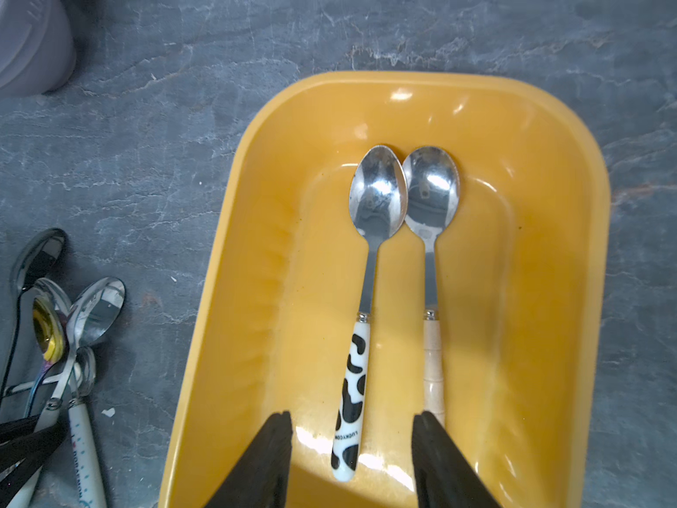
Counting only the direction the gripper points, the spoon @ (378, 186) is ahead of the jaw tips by 11.1 cm.
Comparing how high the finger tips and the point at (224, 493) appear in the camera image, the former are higher.
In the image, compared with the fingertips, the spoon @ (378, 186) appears higher.
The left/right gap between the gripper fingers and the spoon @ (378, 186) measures 1.5 cm to the right.
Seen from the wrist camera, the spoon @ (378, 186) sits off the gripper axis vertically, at 4.7 cm up.
